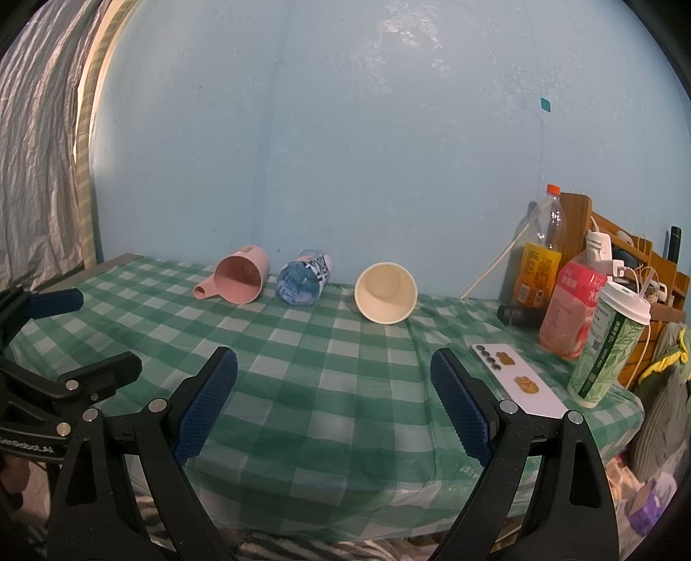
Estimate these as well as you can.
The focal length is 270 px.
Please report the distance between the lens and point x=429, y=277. It's about 0.470 m away.
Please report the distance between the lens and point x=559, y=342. It's about 0.286 m away.
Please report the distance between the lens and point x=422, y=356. It's about 0.286 m away.
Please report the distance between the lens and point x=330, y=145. It's about 0.424 m away.
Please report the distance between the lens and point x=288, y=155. It's about 0.428 m away.
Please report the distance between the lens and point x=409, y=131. It's about 0.414 m away.
